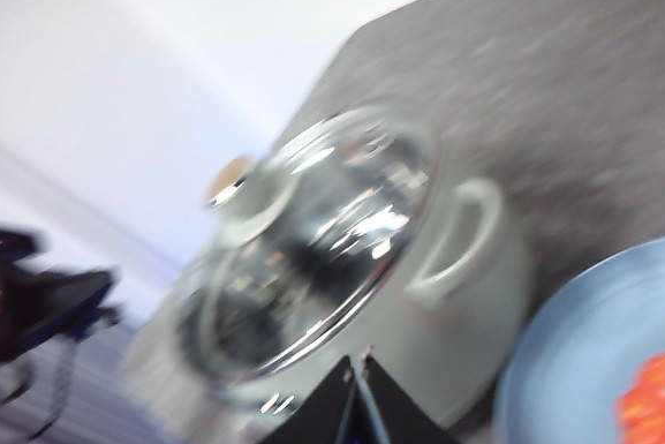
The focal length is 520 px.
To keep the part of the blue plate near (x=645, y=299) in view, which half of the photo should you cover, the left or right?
Left
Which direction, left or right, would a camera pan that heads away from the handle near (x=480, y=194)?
Left
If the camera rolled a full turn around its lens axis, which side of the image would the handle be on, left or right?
Right
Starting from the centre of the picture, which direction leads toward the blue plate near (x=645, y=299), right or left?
Right
